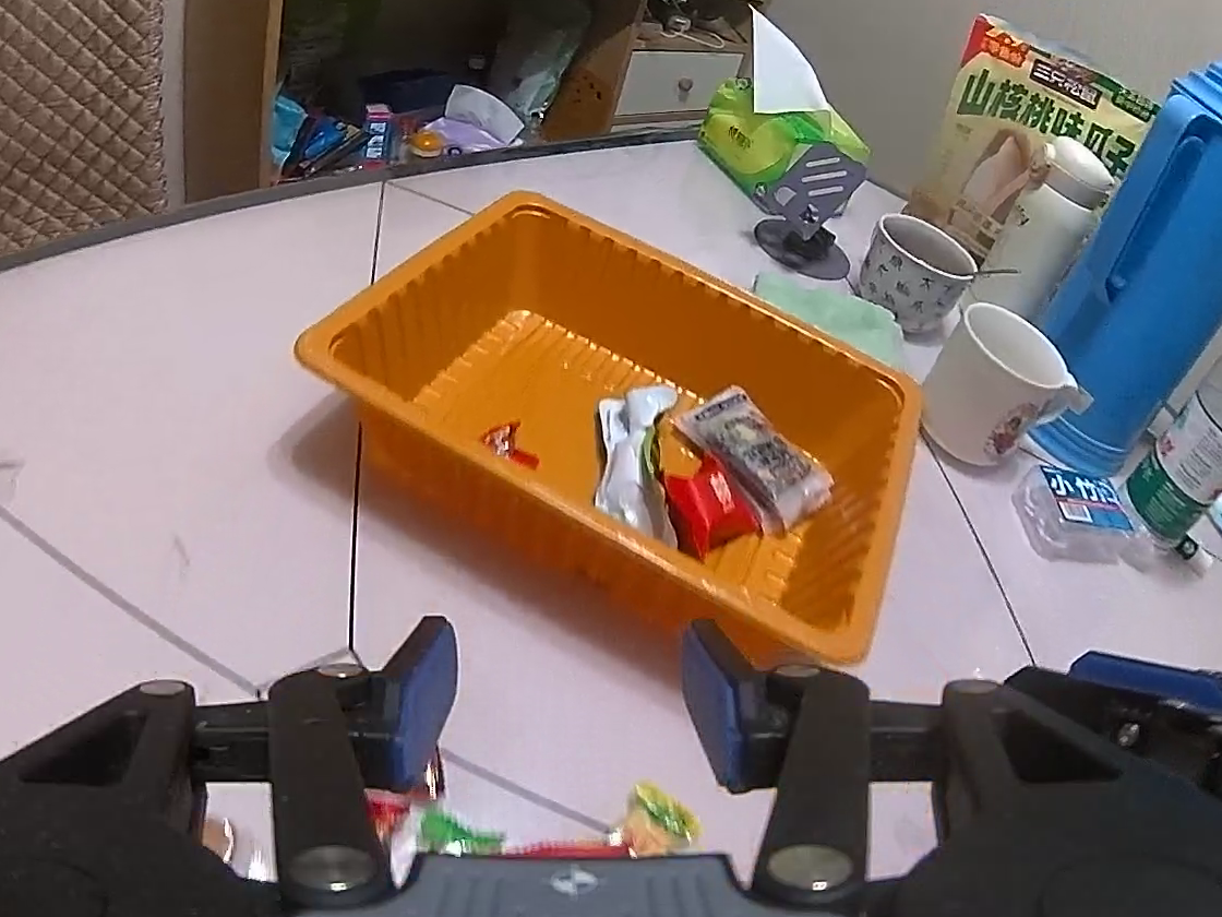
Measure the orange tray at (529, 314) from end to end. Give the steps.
Actual size ≈ 27.5 cm
Endpoints: (366, 291), (891, 550)
Apparent size = √((891 - 366)² + (550 - 291)²) = 585 px
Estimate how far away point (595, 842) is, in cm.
29.0
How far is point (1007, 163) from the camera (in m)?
0.631
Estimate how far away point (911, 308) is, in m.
0.584
